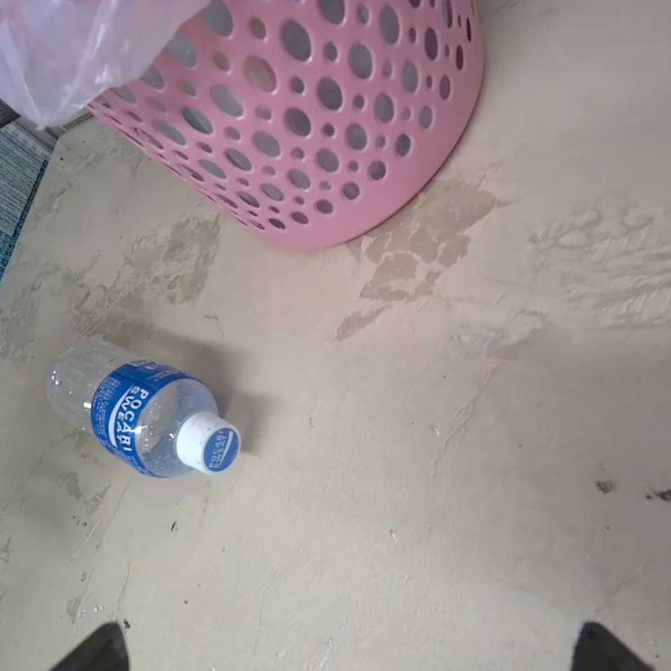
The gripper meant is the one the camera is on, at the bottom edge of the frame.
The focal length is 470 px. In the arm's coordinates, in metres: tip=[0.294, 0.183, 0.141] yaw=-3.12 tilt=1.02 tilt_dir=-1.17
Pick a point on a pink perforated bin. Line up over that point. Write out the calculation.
Pink perforated bin: at (304, 102)
Where the gripper would land: (500, 646)
Error right in the image ~ -0.031 m
Error up in the image ~ 0.203 m
Image right, in the arm's axes = (cos(yaw), sin(yaw)) = (cos(-3.12), sin(-3.12)) = (-1.000, -0.022)
Image up, in the arm's axes = (-sin(yaw), cos(yaw)) = (0.022, -1.000)
Move = error right * image right + error up * image up = -0.031 * (-1.000, -0.022) + 0.203 * (0.022, -1.000) = (0.035, -0.202) m
Target = tip + move = (0.294, 0.183) + (0.035, -0.202) = (0.329, -0.019) m
Distance to move = sqrt(0.035**2 + (-0.202)**2) = 0.205 m
Lined up already (within 0.02 m)? 0.205 >= 0.02, so no
